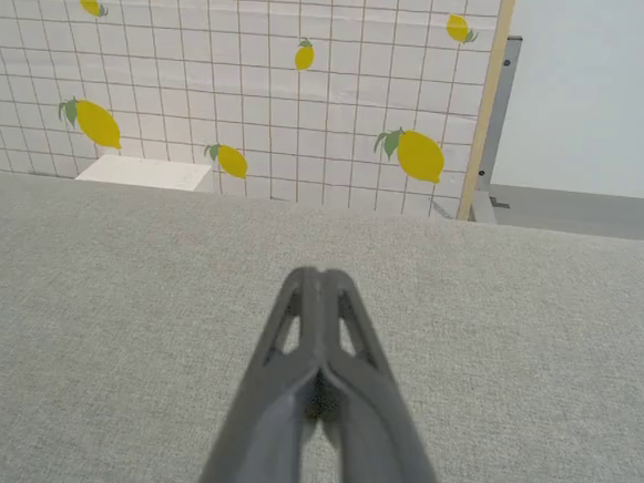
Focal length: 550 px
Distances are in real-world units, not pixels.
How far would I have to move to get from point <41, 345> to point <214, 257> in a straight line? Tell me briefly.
Roughly 4.9 inches in a straight line.
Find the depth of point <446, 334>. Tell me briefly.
About 12.7 inches from the camera.
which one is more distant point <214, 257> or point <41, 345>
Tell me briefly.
Probably point <214, 257>.
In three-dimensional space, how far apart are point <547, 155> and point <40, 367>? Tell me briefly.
Roughly 38.9 inches.
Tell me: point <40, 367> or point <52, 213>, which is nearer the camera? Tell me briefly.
That would be point <40, 367>.
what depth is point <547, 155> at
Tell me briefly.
41.4 inches, roughly.
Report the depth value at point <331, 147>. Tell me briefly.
Roughly 37.2 inches from the viewpoint.
